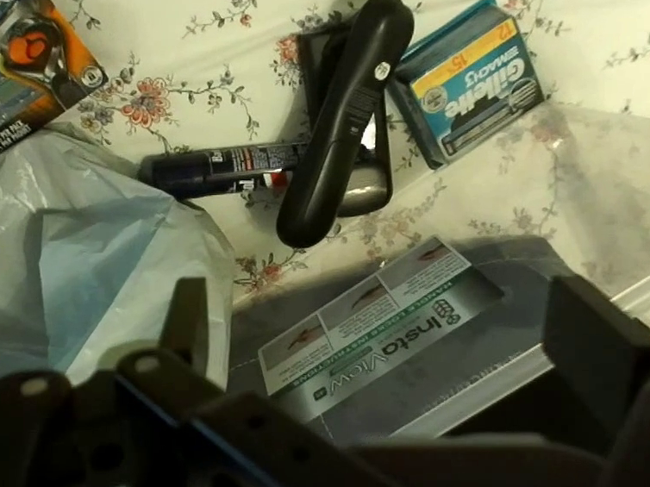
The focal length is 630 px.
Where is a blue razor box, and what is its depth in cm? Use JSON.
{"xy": [466, 87], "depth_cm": 46.9}
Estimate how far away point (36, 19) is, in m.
0.414
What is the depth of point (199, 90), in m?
0.475
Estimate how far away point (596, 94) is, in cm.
52.3
